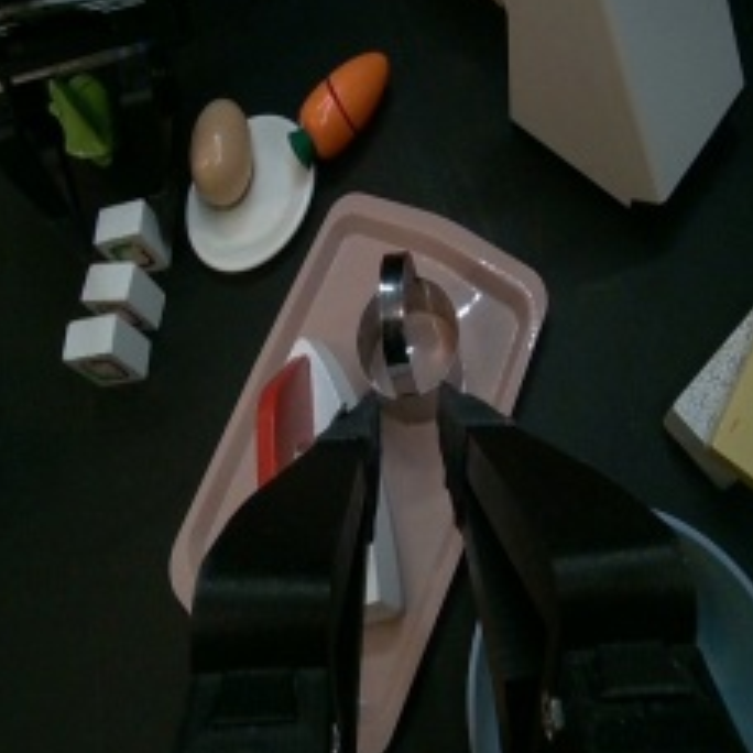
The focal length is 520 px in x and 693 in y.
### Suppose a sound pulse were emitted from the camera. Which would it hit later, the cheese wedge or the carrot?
The carrot

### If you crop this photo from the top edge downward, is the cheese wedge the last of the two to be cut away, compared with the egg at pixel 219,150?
Yes

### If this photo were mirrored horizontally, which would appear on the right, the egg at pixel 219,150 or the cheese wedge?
The egg

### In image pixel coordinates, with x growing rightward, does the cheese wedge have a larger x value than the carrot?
Yes

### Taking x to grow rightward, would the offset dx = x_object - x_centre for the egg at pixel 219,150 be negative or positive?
Negative

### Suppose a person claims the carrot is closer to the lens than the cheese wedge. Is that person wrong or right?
Wrong

